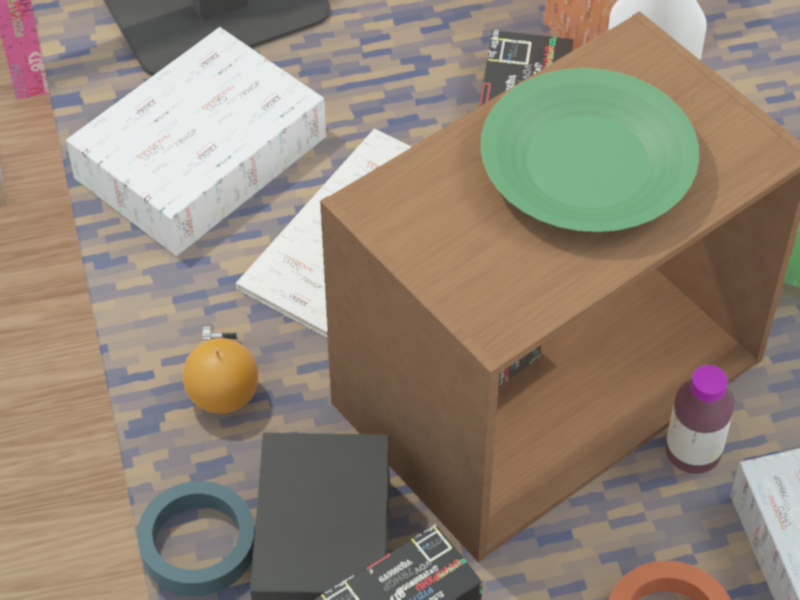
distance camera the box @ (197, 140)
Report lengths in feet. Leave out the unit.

6

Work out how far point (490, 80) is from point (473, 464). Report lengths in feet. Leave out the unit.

2

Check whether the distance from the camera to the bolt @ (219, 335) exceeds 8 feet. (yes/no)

no

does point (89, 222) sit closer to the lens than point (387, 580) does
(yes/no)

no

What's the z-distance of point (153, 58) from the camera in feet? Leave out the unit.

6

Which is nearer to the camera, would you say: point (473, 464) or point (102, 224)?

point (473, 464)

